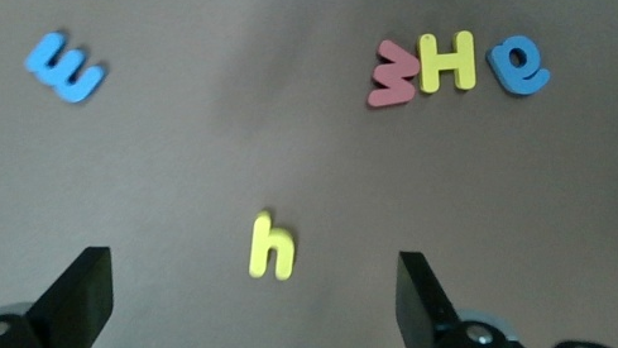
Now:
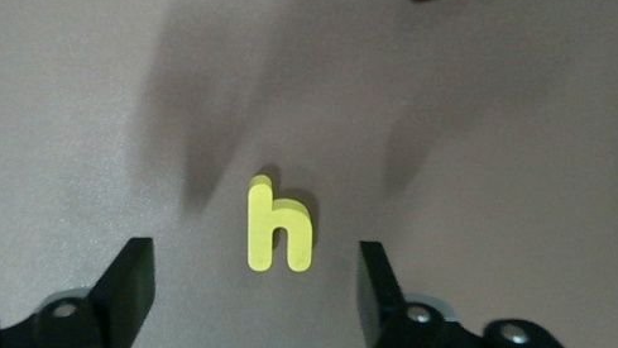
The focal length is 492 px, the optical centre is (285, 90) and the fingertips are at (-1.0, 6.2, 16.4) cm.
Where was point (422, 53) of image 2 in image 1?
[373, 142]
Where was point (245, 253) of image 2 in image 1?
[247, 264]
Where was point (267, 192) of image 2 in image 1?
[266, 223]
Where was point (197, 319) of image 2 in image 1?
[209, 309]
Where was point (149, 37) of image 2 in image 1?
[201, 116]
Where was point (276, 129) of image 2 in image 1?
[275, 182]
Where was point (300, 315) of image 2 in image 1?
[281, 311]
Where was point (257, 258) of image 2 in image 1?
[255, 268]
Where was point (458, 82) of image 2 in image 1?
[395, 162]
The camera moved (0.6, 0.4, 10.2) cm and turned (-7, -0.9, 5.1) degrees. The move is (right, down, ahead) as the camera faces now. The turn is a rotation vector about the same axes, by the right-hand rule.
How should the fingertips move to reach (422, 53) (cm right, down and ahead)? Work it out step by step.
Match in image 1: (373, 142)
Lens distortion: small
With the camera's turn undone = (373, 142) rotated by (7, 0.9, -5.1) degrees = (382, 73)
Parallax in x = 382 - 422 = -40 px
Pixels from centre = 382 - 285 = 97 px
Depth = (focal length × move right - pixels from centre × move ahead) / parallax = (492 × 0.6 - 97 × 10.2) / (-40) = (295.2 - 989.4) / (-40) = -694.2 / (-40) = 17.4 cm
Right of the camera = (x - centre x) × depth / focal length = (422 - 285) × 17.4 / 492 = 4.8 cm
Down from the camera = (y - centre y) × depth / focal length = (53 - 90) × 17.4 / 492 = -1.3 cm
From the fingertips = (right, down, depth) - fingertips = (4.8, -1.3, 17.4) - (-1.0, 6.2, 16.4) = (5.8, -7.5, 1.0) cm
Between the fingers? no
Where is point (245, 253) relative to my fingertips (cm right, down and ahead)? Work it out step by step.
Match in image 1: (247, 264)
Lens distortion: small
With the camera's turn undone = (247, 264) rotated by (7, 0.9, -5.1) degrees = (268, 201)
Parallax in y = 201 - 253 = -52 px
Pixels from centre = 201 - 90 = 111 px
Depth = (focal length × move down - pixels from centre × move ahead) / parallax = (492 × 0.4 - 111 × 10.2) / (-52) = (196.8 - 1132.2) / (-52) = -935.4 / (-52) = 18.0 cm
Right of the camera = (x - centre x) × depth / focal length = (245 - 285) × 18.0 / 492 = -1.5 cm
Down from the camera = (y - centre y) × depth / focal length = (253 - 90) × 18.0 / 492 = 6.0 cm
From the fingertips = (right, down, depth) - fingertips = (-1.5, 6.0, 18.0) - (-1.0, 6.2, 16.4) = (-0.5, -0.2, 1.6) cm
Between the fingers? maybe
